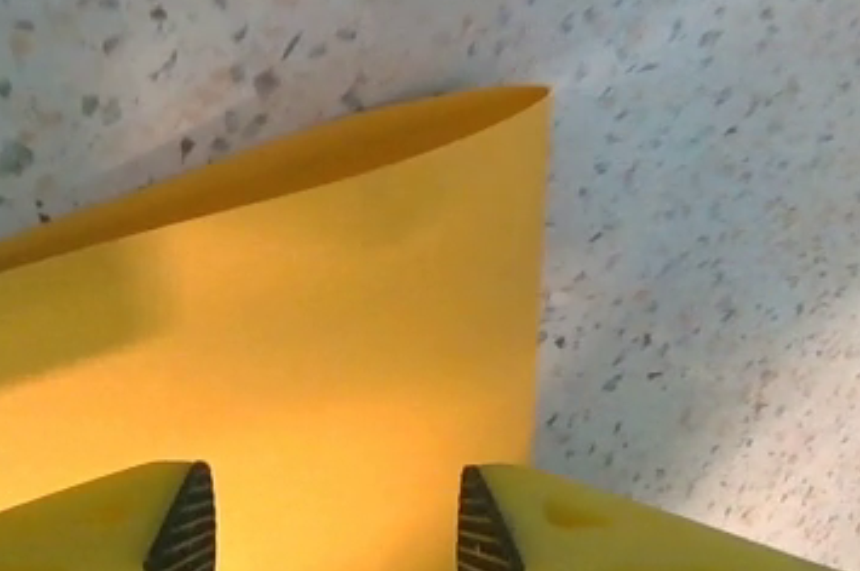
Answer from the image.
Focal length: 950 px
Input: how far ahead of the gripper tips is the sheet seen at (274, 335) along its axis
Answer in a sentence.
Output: Moving straight along its axis, the tool tip reaches the level of the sheet seen at (274, 335) after 1.2 inches.
